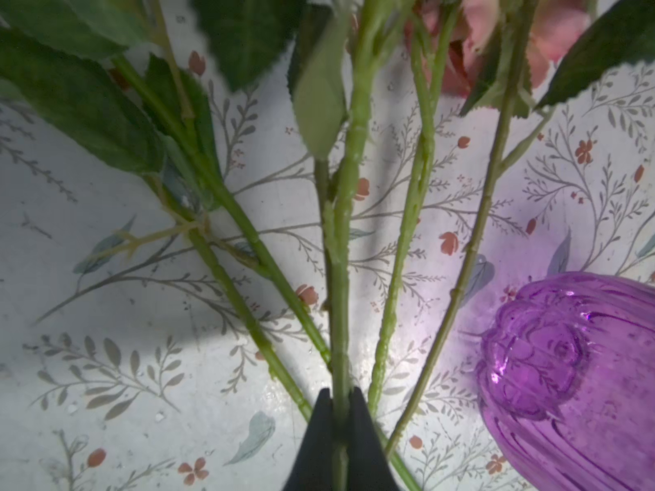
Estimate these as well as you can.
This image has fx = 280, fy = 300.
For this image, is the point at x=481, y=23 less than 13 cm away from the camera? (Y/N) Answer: Y
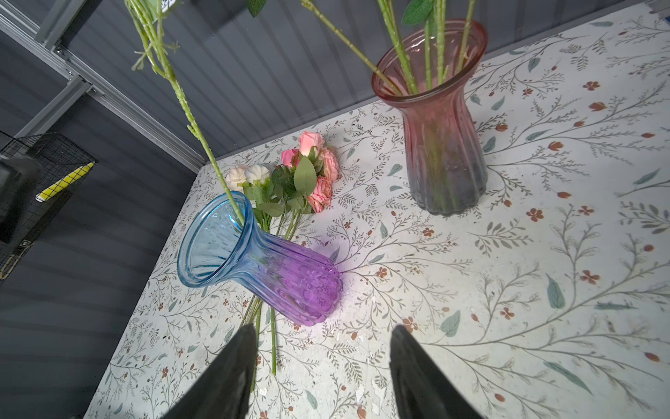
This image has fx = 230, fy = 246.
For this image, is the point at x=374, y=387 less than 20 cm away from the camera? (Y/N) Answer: N
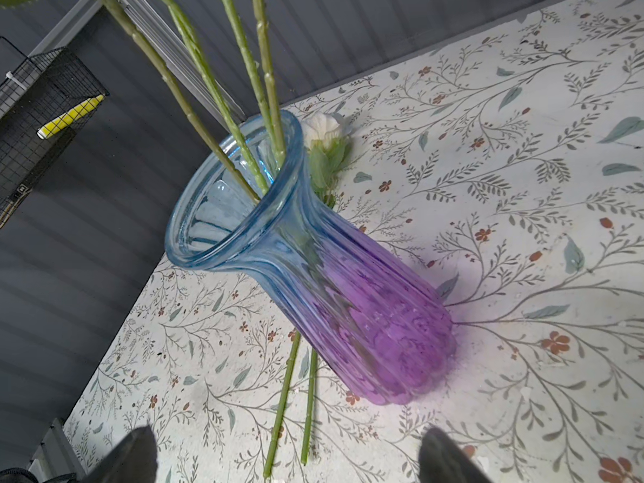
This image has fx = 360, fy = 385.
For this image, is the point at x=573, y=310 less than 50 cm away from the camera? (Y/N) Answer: Y
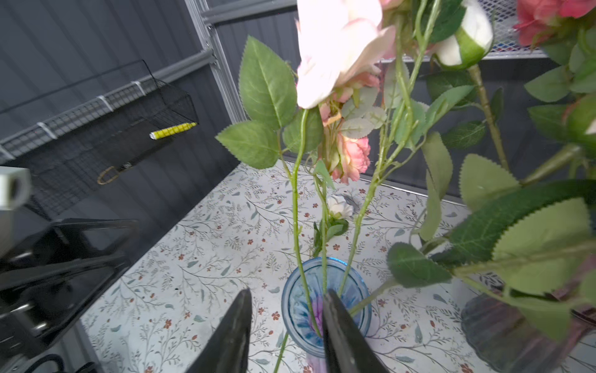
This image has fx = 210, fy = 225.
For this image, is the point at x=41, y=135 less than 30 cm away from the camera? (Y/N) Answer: N
